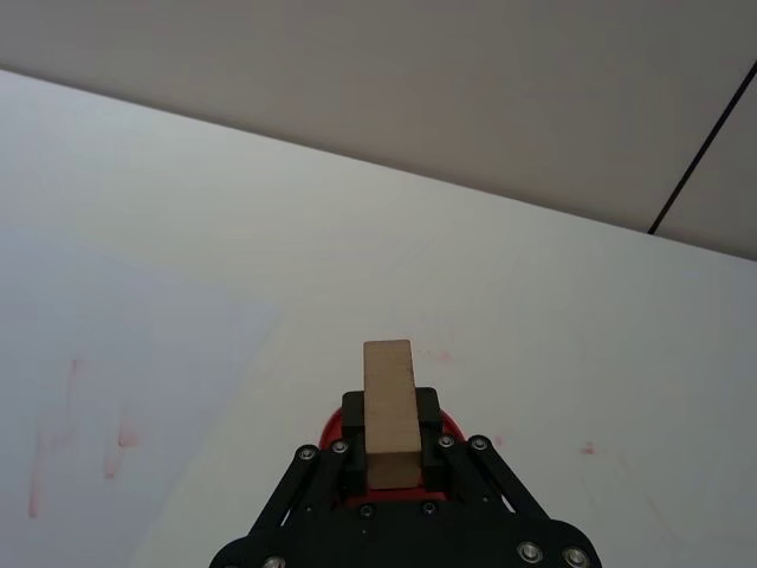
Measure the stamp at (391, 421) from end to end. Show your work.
True span ≈ 5.1 cm
Opposite edges: (386, 341), (396, 487)
Apparent span = sqrt((396 - 386)^2 + (487 - 341)^2) = 146 px
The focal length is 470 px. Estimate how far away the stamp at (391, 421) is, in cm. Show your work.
Depth = focal length * true span / apparent span = 470 * 5.1 / 146 = 16.4 cm
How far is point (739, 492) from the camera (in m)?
0.23
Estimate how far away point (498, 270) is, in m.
0.33
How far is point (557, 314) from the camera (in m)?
0.30
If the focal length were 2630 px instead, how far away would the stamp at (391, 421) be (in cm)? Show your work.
Depth = focal length * true span / apparent span = 2630 * 5.1 / 146 = 91.9 cm
